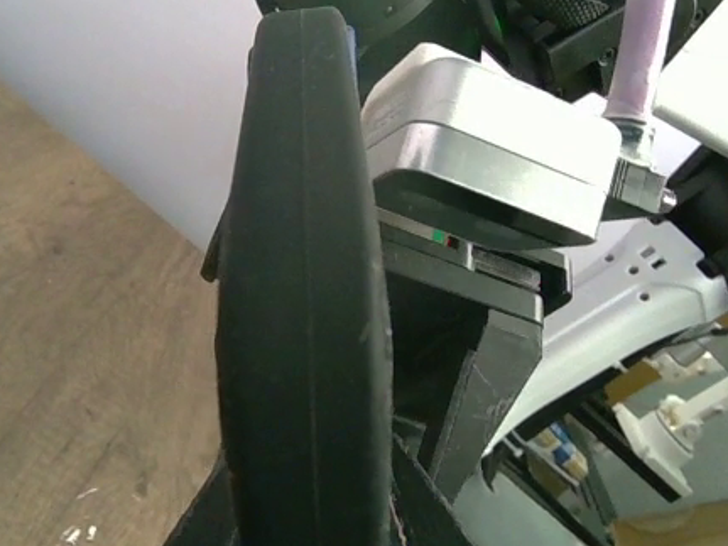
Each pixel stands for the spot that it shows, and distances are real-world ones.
The point at x=274, y=88 and the point at x=396, y=240 are 10.6 centimeters apart.
Of the two, the point at x=455, y=438 and the point at x=575, y=382, the one nearest the camera is the point at x=455, y=438.
From the lens, the point at x=619, y=475 is about 313.7 centimeters away.
The distance from the camera to the point at x=543, y=185 is 12.5 centimeters.
